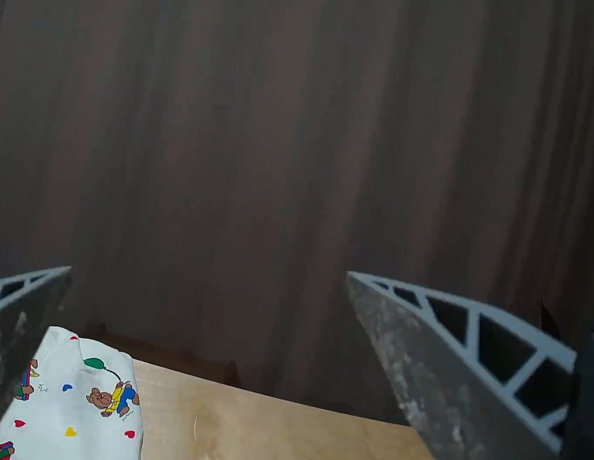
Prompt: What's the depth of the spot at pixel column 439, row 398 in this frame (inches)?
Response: around 3.3 inches

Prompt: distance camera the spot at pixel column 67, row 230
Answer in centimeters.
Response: around 102.5 centimeters

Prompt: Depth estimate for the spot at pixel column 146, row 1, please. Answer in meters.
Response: around 0.943 meters

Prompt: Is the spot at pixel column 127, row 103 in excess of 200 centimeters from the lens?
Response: no

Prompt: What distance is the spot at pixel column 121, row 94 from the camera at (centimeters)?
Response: around 97.9 centimeters

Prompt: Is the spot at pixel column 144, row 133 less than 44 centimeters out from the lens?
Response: no

